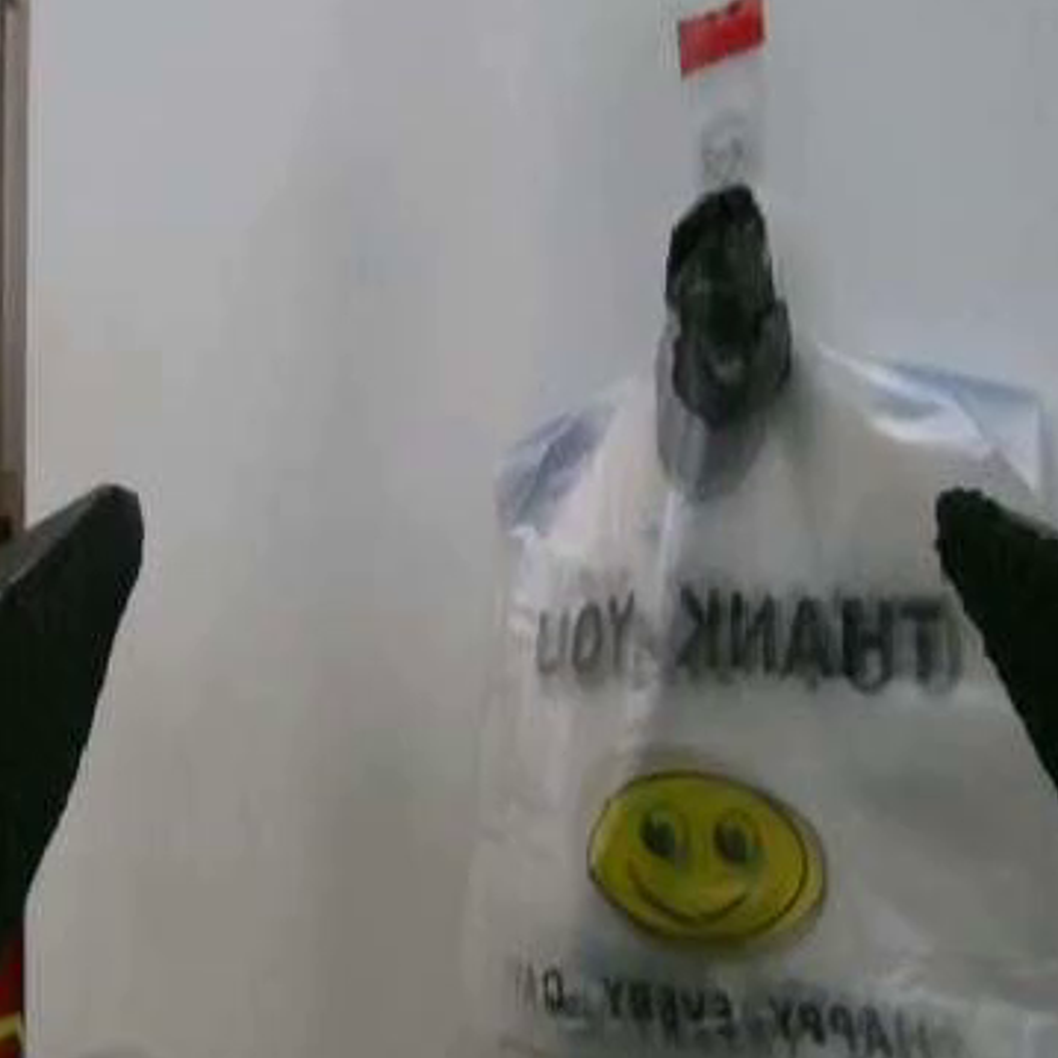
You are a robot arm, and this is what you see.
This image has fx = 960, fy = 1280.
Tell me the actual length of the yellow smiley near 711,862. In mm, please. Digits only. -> 111
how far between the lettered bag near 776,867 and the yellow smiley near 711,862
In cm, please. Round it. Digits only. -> 3
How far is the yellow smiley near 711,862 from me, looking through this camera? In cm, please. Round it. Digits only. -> 46
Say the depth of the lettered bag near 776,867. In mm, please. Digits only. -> 461
